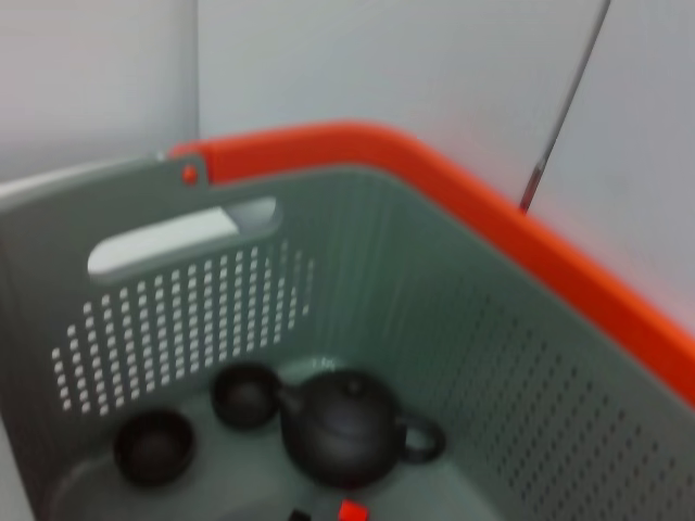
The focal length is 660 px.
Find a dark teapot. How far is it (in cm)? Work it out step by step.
Location: (345, 428)
Endpoints: (340, 371), (378, 479)
Size in pixels = sqrt((378 - 340)^2 + (479 - 371)^2) = 114 px
Actual size ≈ 7.2 cm
Depth = focal length * actual size / size in pixels = 660 * 7.2 / 114 = 41.7 cm
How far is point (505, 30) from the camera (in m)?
0.346
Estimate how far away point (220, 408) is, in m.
0.439
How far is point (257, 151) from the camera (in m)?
0.366
